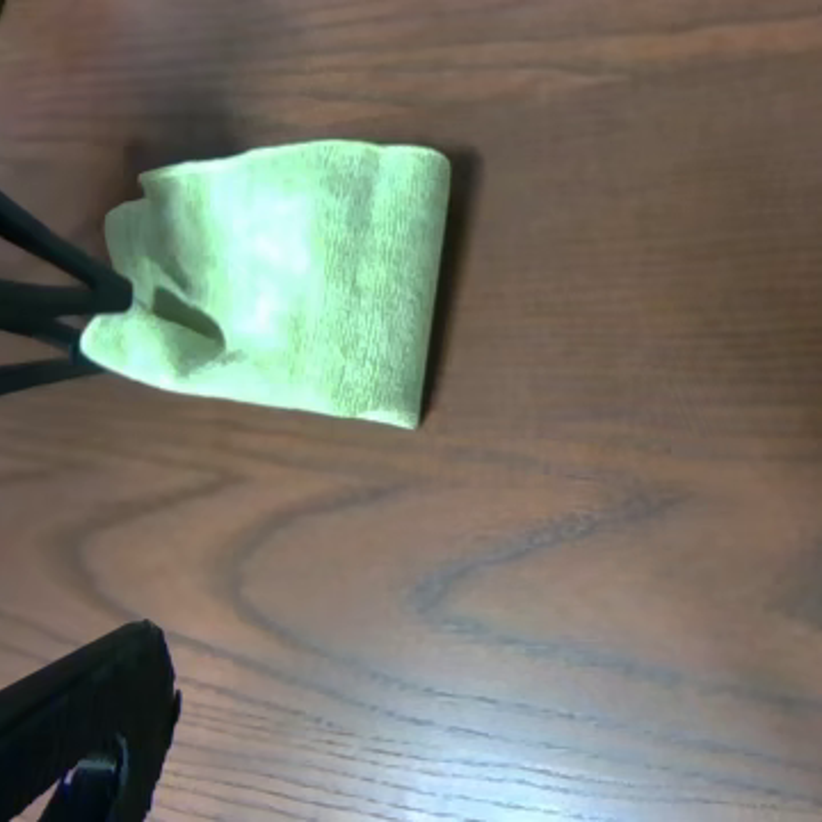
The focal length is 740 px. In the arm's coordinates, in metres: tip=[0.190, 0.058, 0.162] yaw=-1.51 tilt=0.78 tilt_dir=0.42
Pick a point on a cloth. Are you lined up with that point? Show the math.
Cloth: at (279, 240)
Spot straight below the gripper: (684, 650)
Offset right in the picture ≈ -0.149 m
Offset up in the picture ≈ 0.157 m
Picture right, in the arm's axes = (cos(yaw), sin(yaw)) = (cos(-1.51), sin(-1.51)) = (0.061, -0.998)
Picture up, in the arm's axes = (-sin(yaw), cos(yaw)) = (0.998, 0.061)
Move = offset right * picture right + offset up * picture up = -0.149 * (0.061, -0.998) + 0.157 * (0.998, 0.061) = (0.148, 0.158) m
Target = tip + move = (0.190, 0.058) + (0.148, 0.158) = (0.338, 0.216) m
Length of the move = sqrt(0.148^2 + 0.158^2) = 0.216 m
Lined up (within 0.02 m)? 0.216 >= 0.02, so no
